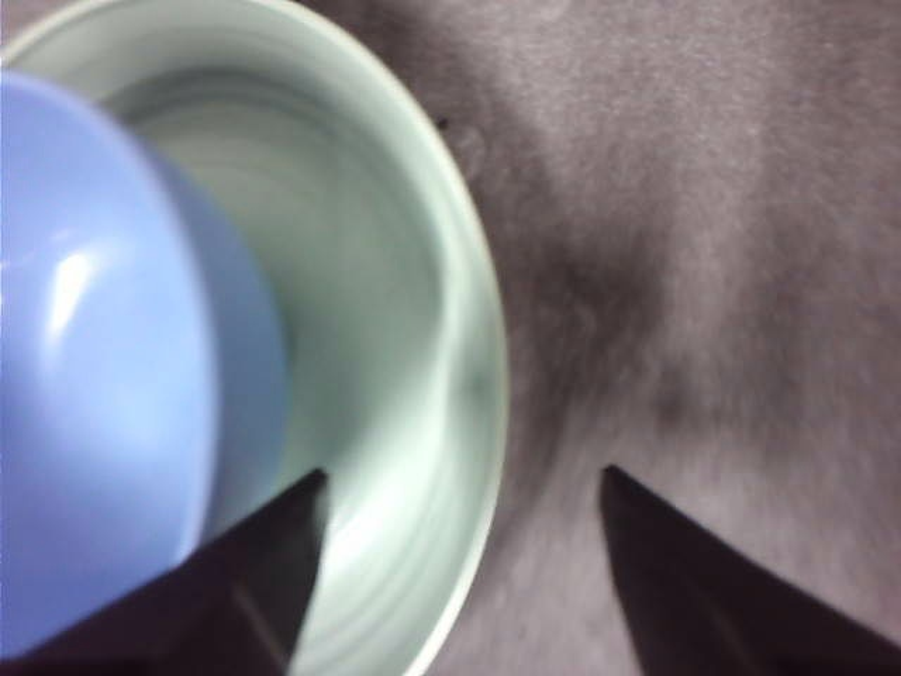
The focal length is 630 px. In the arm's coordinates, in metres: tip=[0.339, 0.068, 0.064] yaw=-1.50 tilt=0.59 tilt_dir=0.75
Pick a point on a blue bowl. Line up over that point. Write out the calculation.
Blue bowl: at (145, 386)
Spot straight below the gripper: (485, 481)
Error right in the picture ≈ -0.103 m
Error up in the picture ≈ 0.019 m
Picture right, in the arm's axes = (cos(yaw), sin(yaw)) = (cos(-1.50), sin(-1.50)) = (0.071, -0.997)
Picture up, in the arm's axes = (-sin(yaw), cos(yaw)) = (0.997, 0.071)
Move = error right × picture right + error up × picture up = -0.103 × (0.071, -0.997) + 0.019 × (0.997, 0.071) = (0.012, 0.104) m
Goal = tip + move = (0.339, 0.068) + (0.012, 0.104) = (0.351, 0.172) m
Length of the move = √(0.012² + 0.104²) = 0.105 m
Lined up already (within 0.02 m)? 0.105 ≥ 0.02, so no
